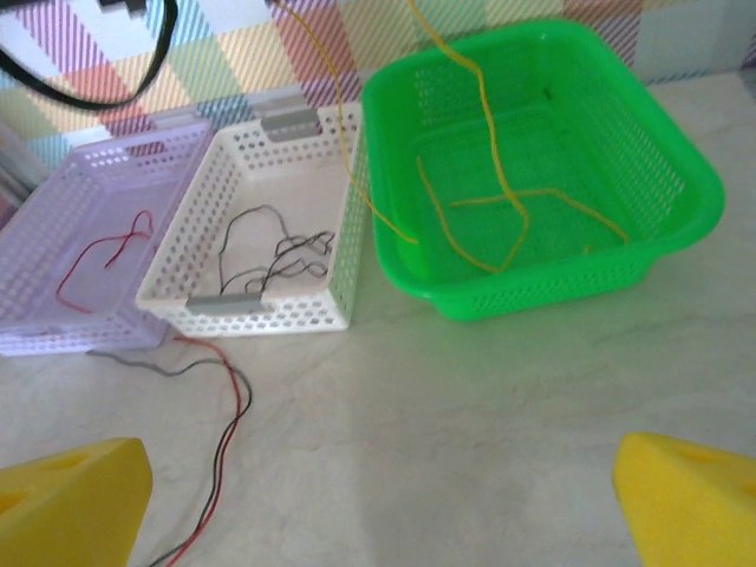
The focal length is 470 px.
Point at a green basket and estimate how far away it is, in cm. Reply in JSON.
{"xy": [697, 189], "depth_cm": 34.6}
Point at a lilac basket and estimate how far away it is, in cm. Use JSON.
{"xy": [47, 337], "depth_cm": 51.7}
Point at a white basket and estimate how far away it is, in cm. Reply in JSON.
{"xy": [266, 317], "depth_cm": 45.3}
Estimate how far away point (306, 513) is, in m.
0.371
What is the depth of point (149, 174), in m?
0.729
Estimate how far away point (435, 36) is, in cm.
56.9
